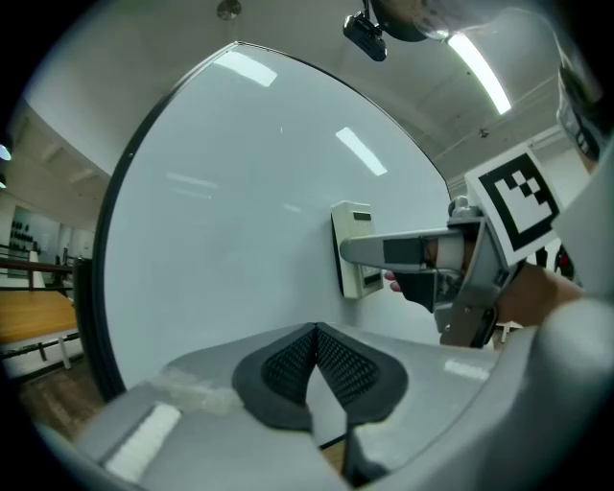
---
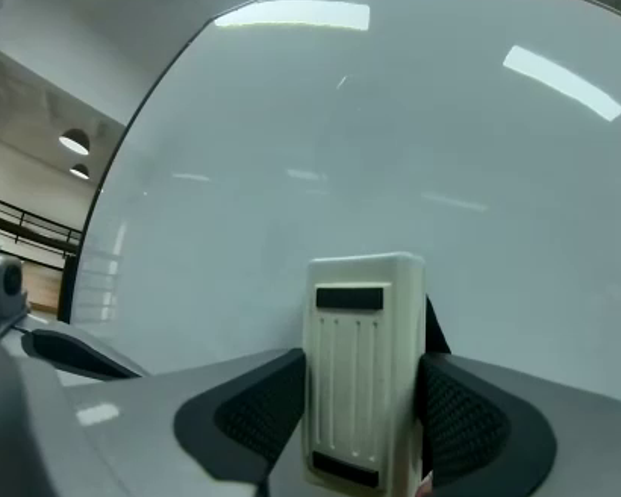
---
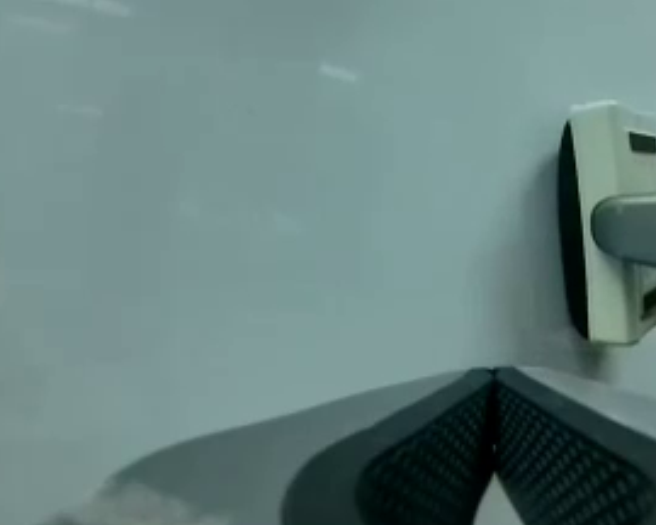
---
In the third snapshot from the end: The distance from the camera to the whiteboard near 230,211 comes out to 6.0 inches.
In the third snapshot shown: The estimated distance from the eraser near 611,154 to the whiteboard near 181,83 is 6.5 inches.
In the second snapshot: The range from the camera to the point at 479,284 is 4.6 inches.
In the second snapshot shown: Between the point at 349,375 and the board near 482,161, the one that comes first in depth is the point at 349,375.
